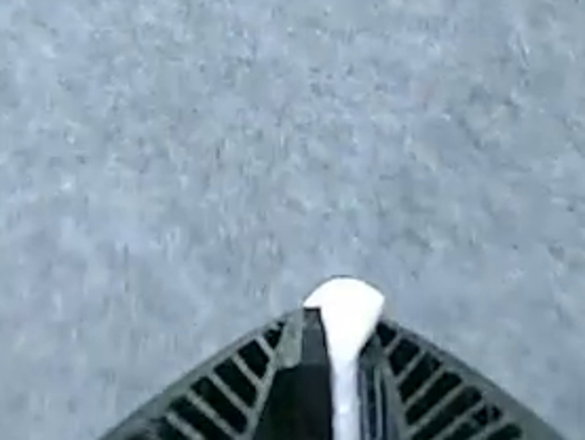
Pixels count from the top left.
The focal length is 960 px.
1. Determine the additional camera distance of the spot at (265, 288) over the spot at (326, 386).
0.227 m
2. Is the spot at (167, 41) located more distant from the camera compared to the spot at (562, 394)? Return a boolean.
True
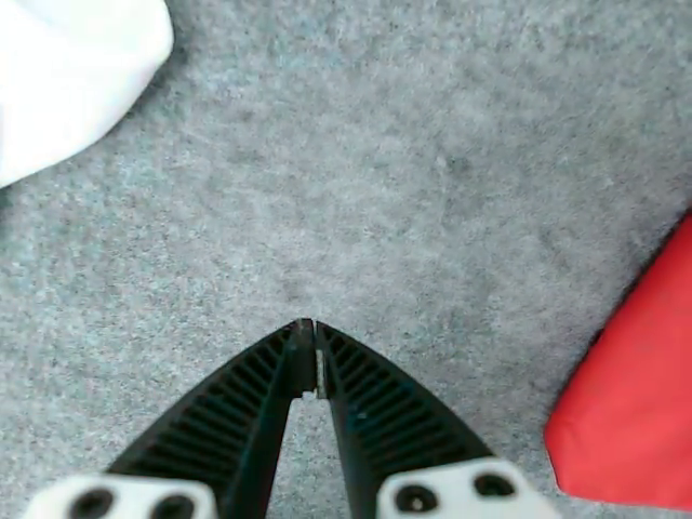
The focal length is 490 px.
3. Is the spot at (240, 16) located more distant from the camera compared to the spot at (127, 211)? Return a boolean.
False
